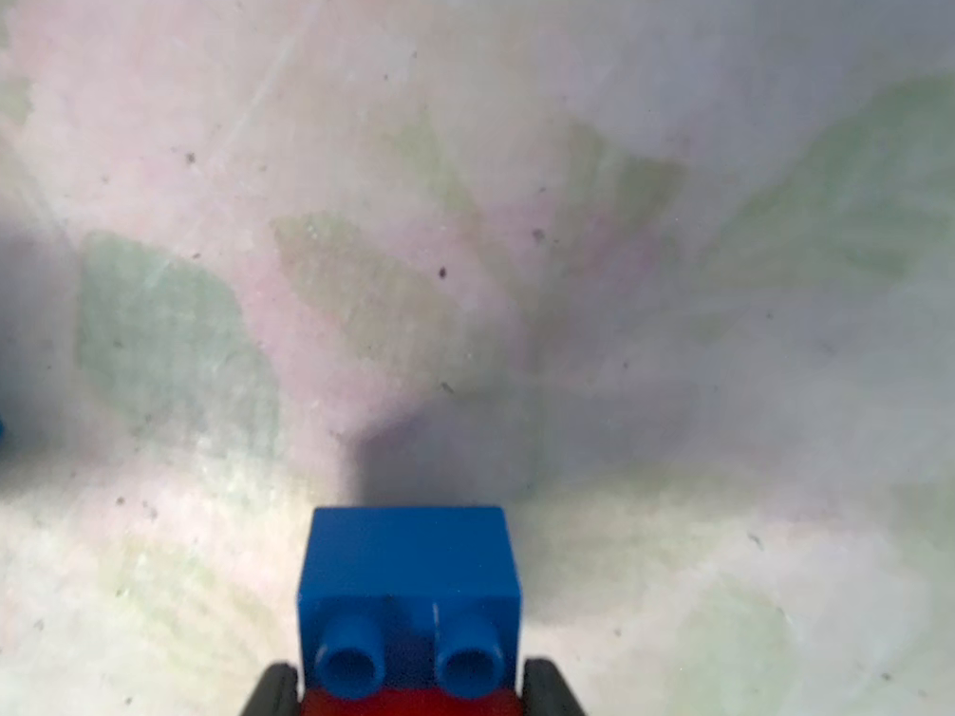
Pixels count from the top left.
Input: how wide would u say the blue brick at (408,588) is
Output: Looks like 3.1 centimetres.
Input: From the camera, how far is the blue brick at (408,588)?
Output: Looks like 8.9 centimetres.
